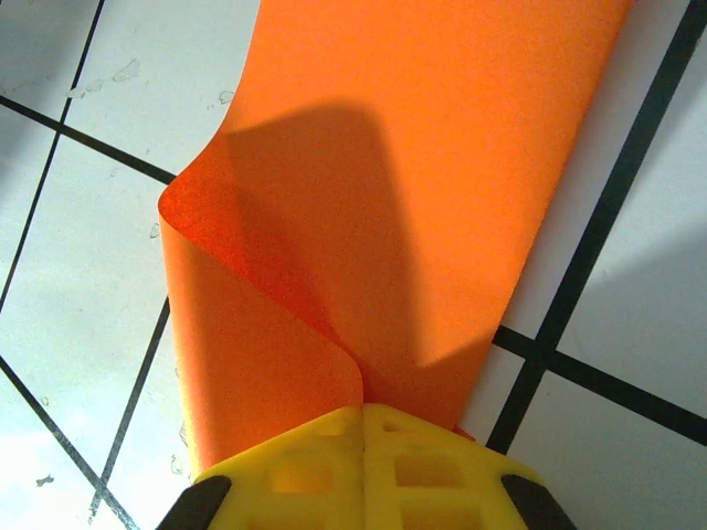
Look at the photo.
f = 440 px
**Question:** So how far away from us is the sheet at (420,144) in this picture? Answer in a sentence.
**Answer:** From where the picture was taken, the sheet at (420,144) is about 94mm away.

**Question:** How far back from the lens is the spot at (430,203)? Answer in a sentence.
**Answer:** The estimated depth of the spot at (430,203) from the camera is 92mm.

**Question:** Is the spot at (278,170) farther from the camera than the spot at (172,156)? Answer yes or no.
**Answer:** no

